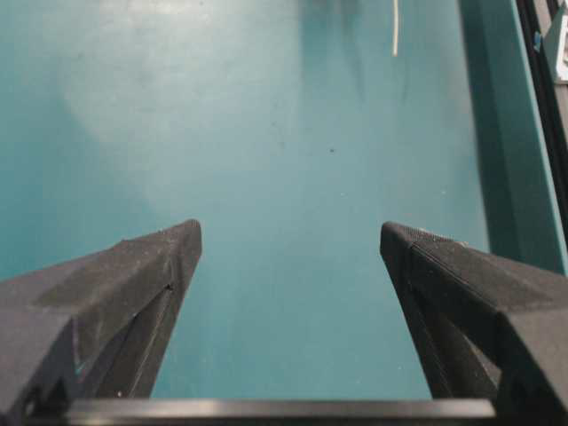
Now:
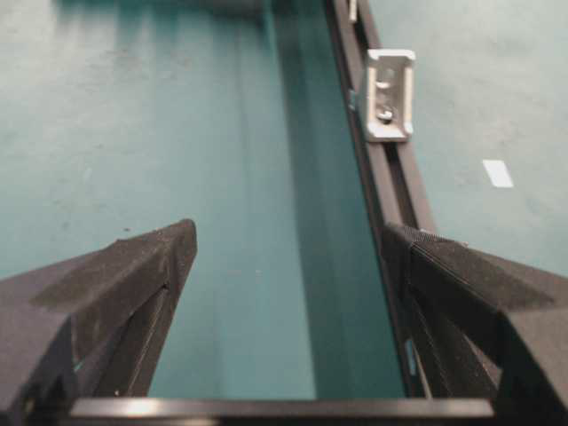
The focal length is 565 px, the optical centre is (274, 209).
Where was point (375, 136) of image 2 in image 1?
[562, 79]
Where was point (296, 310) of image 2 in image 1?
[477, 229]
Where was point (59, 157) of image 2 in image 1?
[267, 86]
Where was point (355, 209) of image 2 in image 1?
[530, 143]
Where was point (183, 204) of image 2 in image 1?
[375, 132]
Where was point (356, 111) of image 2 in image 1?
[541, 53]
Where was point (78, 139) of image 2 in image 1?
[282, 71]
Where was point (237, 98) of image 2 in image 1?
[419, 34]
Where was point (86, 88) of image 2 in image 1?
[284, 23]
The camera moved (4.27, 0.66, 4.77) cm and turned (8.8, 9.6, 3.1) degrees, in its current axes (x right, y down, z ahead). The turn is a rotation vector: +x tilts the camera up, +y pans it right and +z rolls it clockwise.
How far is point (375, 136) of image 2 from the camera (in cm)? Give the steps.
In image 1: (562, 79)
Lens distortion: small
Corrected for the turn = (562, 79) rotated by (-8.8, -9.6, -3.1) degrees = (442, 162)
Parallax in x = 442 - 375 = 67 px
Pixels from centre = 442 - 274 = 168 px
Depth = (focal length × move right - pixels from centre × move ahead) / parallax = (565 × 4.27 - 168 × 4.77) / 67 = (2412.55 - 801.36) / 67 = 1611.19 / 67 = 24.0 cm
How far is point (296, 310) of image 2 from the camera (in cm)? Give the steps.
In image 1: (477, 229)
Lens distortion: small
Corrected for the turn = (477, 229) rotated by (-8.8, -9.6, -3.1) degrees = (381, 306)
Parallax in x = 381 - 296 = 85 px
Pixels from centre = 381 - 274 = 107 px
Depth = (focal length × move right - pixels from centre × move ahead) / parallax = (565 × 4.27 - 107 × 4.77) / 85 = (2412.55 - 510.39) / 85 = 1902.16 / 85 = 22.4 cm
